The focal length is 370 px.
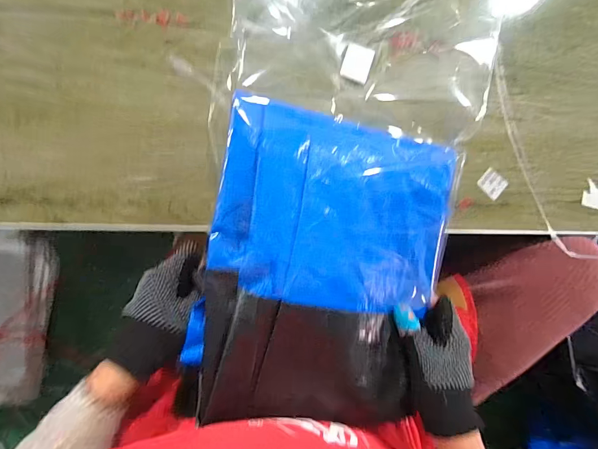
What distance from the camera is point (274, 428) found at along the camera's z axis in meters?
0.281

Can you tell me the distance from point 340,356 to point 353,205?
0.440ft

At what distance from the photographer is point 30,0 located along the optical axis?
360 millimetres

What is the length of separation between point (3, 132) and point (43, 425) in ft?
0.880

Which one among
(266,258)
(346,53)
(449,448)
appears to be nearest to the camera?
(266,258)

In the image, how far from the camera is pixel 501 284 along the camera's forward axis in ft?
1.431

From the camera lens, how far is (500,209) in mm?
422

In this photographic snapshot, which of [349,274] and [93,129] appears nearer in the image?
[349,274]

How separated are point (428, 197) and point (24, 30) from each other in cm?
43.2

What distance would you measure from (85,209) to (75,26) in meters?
0.186

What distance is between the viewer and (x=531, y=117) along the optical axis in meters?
0.428

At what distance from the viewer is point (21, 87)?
1.166ft

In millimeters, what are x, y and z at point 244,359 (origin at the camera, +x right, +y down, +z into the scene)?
(-42, 106, 297)

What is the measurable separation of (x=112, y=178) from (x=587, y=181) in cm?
54.0

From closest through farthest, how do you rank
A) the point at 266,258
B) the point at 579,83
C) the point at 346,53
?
the point at 266,258, the point at 346,53, the point at 579,83

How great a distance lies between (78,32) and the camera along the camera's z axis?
363mm

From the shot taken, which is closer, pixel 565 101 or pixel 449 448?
pixel 449 448

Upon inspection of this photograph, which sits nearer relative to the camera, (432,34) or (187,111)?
(187,111)

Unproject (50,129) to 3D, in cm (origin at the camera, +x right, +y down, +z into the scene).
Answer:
(-24.6, -9.5, 36.2)

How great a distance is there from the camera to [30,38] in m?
0.359

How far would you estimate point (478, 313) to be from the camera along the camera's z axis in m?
0.439

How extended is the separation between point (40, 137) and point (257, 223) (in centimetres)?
24.6

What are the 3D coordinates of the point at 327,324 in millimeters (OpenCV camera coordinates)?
(25, 85, 321)
